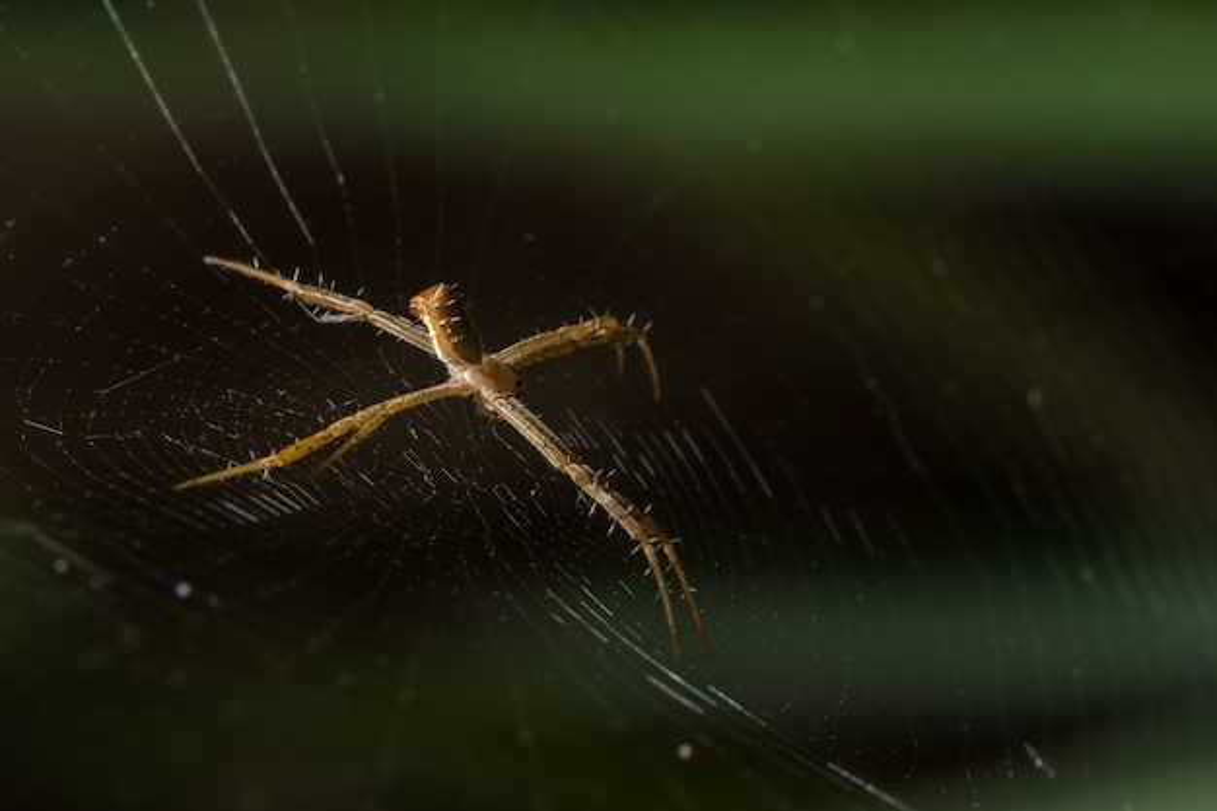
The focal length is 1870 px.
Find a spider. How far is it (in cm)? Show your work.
Position in the image: (486, 393)
Opposite edges: (207, 261), (696, 603)
Span in pixels = sqrt((696 - 207)^2 + (603 - 261)^2) = 597 px
True span: about 3.5 cm
Distance = focal length * true span / span in pixels = 1870 * 3.5 / 597 = 11.0 cm
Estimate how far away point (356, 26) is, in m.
0.121
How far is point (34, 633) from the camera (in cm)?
8.2
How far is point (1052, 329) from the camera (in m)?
0.130
